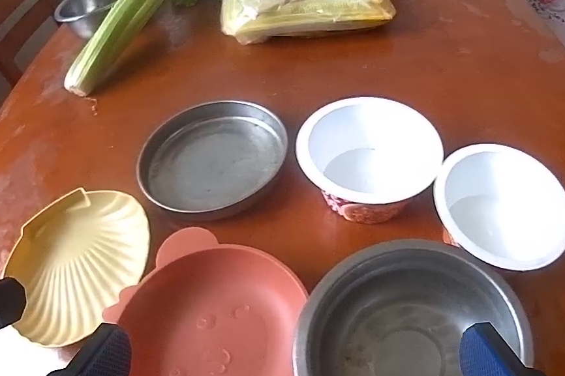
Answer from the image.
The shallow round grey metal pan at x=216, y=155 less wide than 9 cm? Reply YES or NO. NO
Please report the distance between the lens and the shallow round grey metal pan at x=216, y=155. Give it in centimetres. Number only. 37.2
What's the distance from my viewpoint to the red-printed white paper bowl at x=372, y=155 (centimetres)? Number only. 34.9
